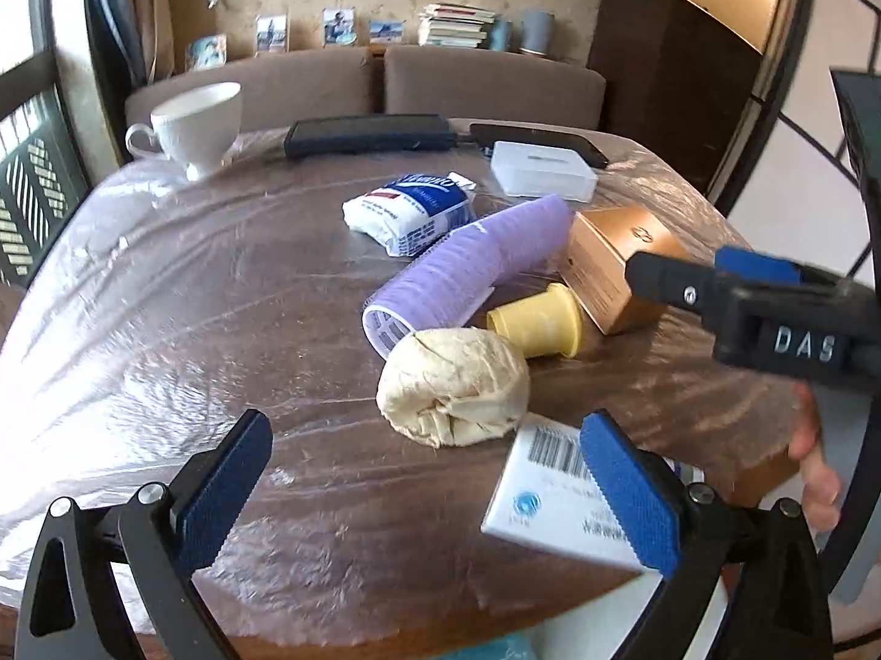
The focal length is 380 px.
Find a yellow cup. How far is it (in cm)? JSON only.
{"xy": [544, 324], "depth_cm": 15.6}
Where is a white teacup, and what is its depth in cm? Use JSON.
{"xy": [194, 128], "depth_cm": 21.9}
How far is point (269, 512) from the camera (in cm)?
11.8
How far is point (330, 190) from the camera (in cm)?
25.5
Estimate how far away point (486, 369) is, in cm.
11.4
